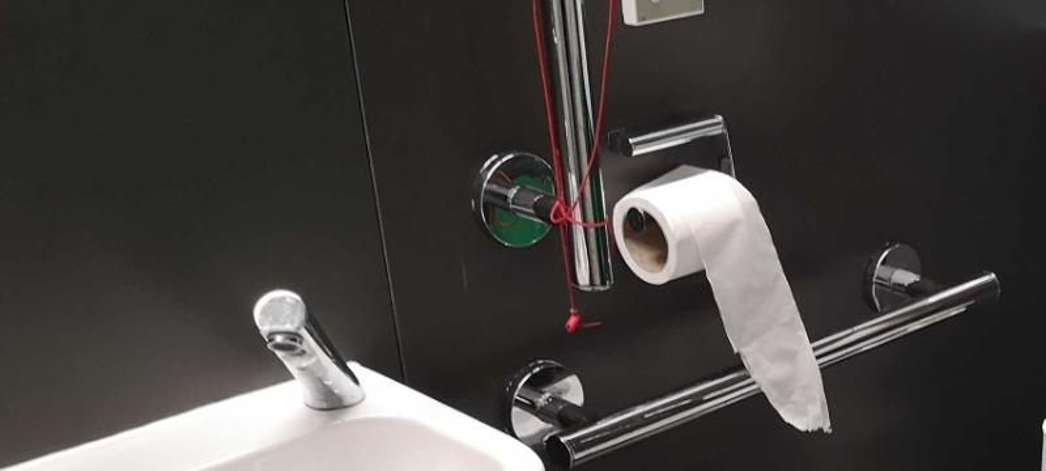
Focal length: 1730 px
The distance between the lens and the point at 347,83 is 1.60 metres.
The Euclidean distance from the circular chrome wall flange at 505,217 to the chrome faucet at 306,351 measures 0.30 metres.
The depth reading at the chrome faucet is 1.50 metres.
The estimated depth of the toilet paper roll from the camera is 1.66 metres.
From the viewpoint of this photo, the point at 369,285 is 1.65 metres away.
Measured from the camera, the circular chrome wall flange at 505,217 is 1.71 metres away.
